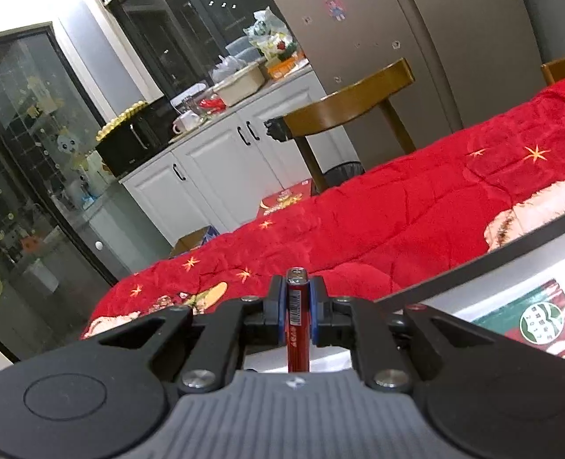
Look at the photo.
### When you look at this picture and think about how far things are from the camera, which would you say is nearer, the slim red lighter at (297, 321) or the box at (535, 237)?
The slim red lighter

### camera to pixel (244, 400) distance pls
2.1 inches

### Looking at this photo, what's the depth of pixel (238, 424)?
1.8 inches

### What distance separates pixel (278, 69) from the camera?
61.8 inches

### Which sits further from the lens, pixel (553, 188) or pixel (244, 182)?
Pixel (244, 182)

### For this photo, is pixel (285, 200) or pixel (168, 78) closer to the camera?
Pixel (285, 200)

